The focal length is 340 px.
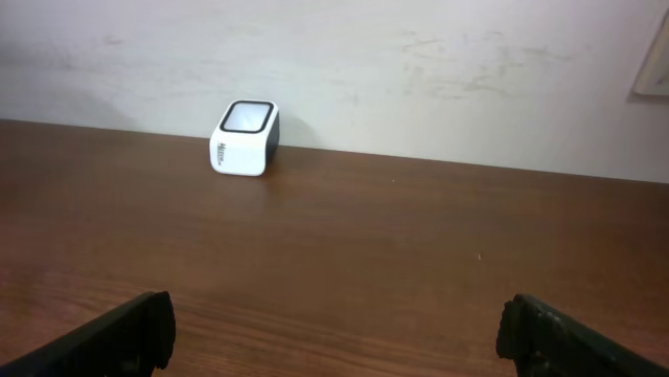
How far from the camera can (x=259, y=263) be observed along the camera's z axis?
366mm

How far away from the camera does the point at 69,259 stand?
0.364 m

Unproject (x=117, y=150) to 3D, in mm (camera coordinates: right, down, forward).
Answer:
(-393, -68, 620)

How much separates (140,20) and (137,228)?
1.334 feet

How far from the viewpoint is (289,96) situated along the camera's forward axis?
61.3 centimetres

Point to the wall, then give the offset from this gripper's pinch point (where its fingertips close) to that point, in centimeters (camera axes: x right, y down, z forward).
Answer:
[418,73], offset (14.2, -22.0, 45.8)

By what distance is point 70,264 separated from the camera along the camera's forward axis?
357mm

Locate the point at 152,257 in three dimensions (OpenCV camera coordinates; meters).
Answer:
(-0.197, 0.076, 0.370)

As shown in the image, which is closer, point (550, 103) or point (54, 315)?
point (54, 315)

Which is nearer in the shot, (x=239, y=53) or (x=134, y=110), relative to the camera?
(x=239, y=53)

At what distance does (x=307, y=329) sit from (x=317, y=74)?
16.91 inches

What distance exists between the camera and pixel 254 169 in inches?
21.04

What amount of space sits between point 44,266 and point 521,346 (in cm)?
44.3

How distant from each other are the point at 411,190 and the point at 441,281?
0.191 metres

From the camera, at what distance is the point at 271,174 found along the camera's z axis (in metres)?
0.550

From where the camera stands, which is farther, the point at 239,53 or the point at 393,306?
the point at 239,53

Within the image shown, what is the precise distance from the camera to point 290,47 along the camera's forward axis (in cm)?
57.2

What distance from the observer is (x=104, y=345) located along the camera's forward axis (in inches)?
2.78
